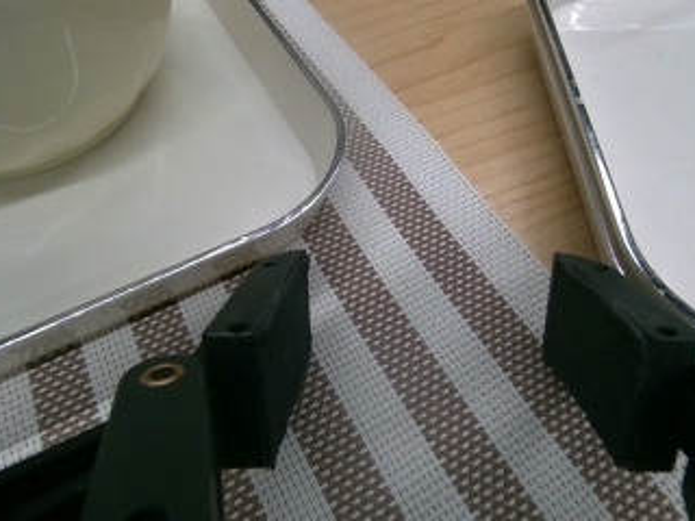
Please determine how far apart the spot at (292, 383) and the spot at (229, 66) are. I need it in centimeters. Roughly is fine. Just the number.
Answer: 12
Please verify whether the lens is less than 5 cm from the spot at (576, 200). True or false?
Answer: False
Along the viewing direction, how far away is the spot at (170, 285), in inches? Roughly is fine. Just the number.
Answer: 4
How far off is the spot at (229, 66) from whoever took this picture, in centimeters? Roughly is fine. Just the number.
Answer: 16
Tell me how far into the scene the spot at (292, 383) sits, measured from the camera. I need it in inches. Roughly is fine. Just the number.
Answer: 3
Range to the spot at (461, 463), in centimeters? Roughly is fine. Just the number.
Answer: 9
